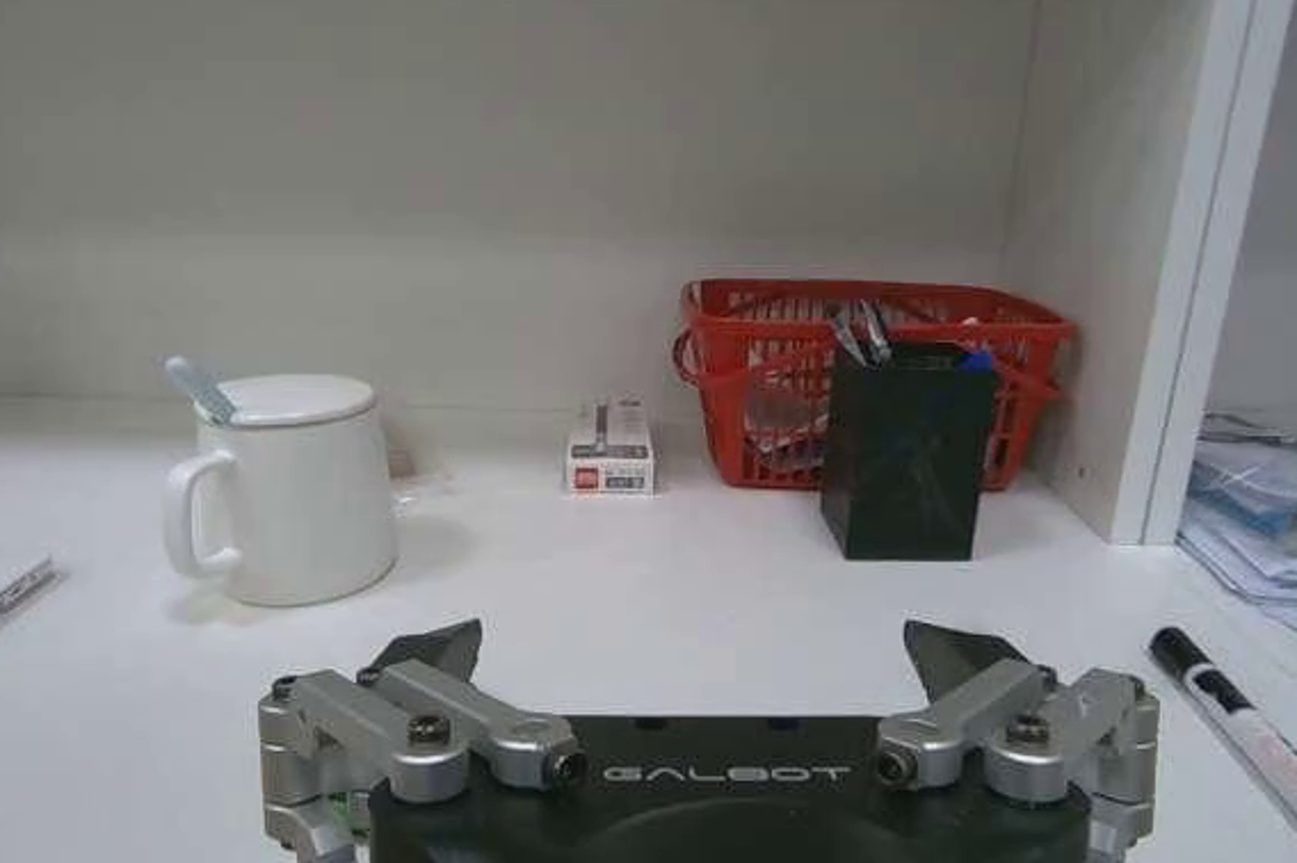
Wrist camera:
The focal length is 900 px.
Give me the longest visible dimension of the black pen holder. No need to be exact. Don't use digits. Twelve centimetres.
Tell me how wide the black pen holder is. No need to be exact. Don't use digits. Eight centimetres.
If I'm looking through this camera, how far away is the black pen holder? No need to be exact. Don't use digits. Forty-seven centimetres.
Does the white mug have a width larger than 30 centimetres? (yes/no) No.
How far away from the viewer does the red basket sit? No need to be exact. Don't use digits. Fifty-four centimetres.
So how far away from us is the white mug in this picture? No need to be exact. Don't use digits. Forty-one centimetres.
